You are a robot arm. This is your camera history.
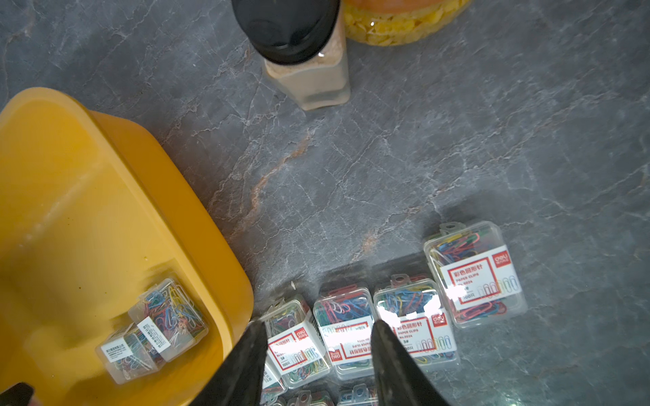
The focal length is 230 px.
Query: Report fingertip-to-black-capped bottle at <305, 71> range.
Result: Approx. 11.3 cm
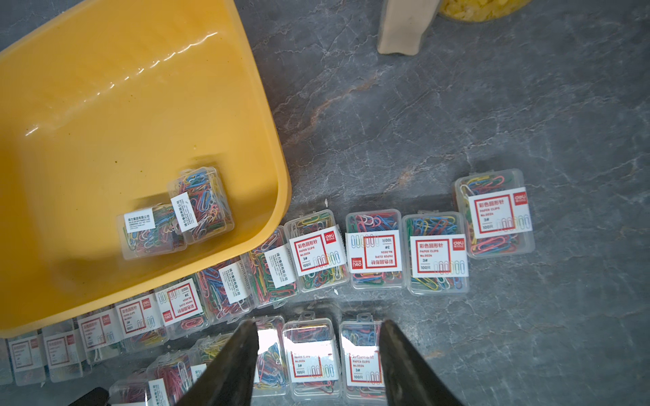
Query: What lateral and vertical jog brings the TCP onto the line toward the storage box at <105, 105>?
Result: Left by 26.4 cm and up by 6.2 cm
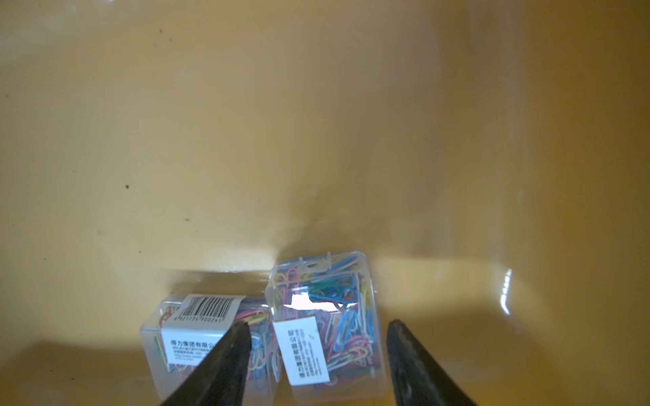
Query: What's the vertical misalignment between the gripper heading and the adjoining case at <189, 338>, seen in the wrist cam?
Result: Down by 1.9 cm
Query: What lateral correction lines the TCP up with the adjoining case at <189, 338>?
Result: Left by 6.5 cm
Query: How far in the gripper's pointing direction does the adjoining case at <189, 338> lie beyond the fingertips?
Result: Approx. 1.0 cm
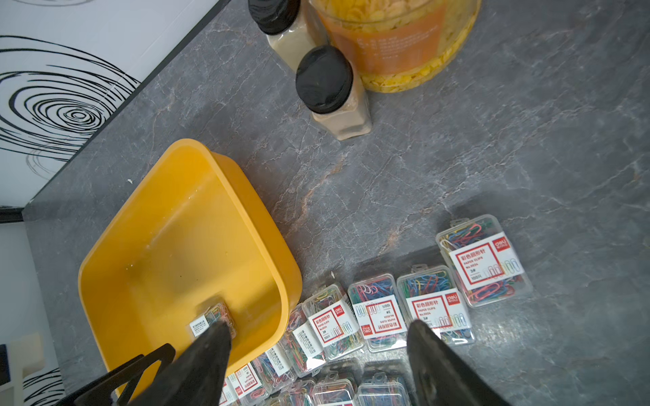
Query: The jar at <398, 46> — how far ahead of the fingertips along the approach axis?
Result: Approx. 13.2 cm
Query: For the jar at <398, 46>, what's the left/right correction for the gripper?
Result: Right by 5.6 cm
